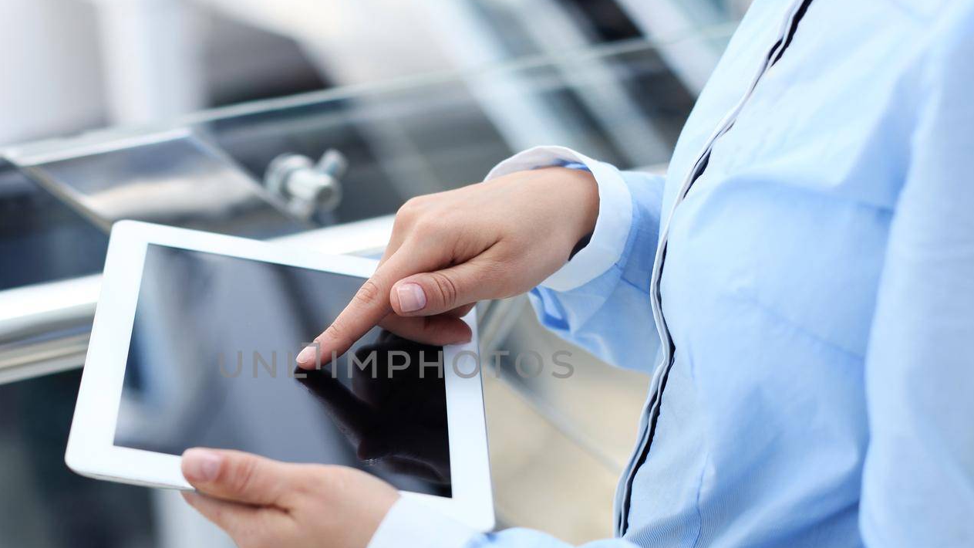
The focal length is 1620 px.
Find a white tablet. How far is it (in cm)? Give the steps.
Pixel: (248, 377)
Endpoints: (96, 326), (485, 433)
Size in the image = √((485 - 96)² + (433 - 326)²) = 403 px
True size ≈ 19.7 cm
Distance from the camera = focal length × true size / size in the image = 1620 × 19.7 / 403 = 79.2 cm
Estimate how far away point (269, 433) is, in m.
0.76
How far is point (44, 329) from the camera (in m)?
0.92
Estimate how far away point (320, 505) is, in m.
0.69
